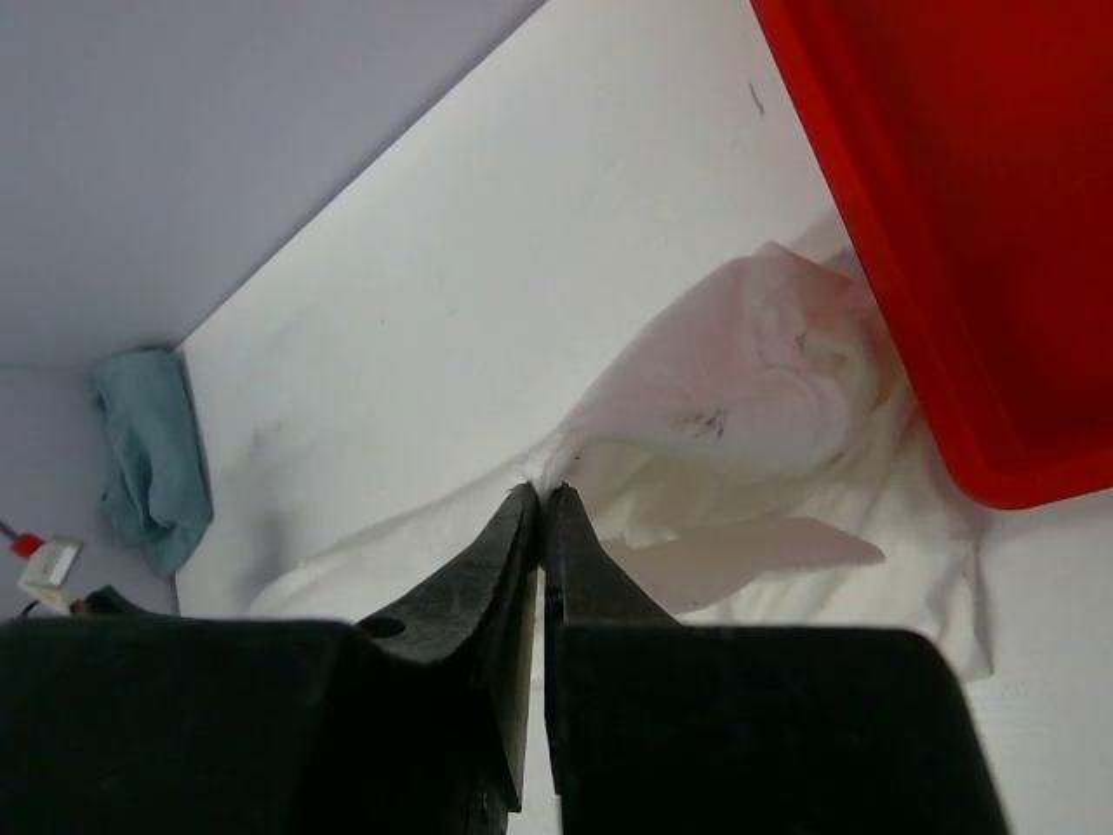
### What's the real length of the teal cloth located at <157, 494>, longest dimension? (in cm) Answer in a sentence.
The object referred to as the teal cloth located at <157, 494> is roughly 27.8 centimeters long.

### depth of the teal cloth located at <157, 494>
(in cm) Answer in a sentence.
The teal cloth located at <157, 494> appears at a camera distance of 79.9 centimeters.

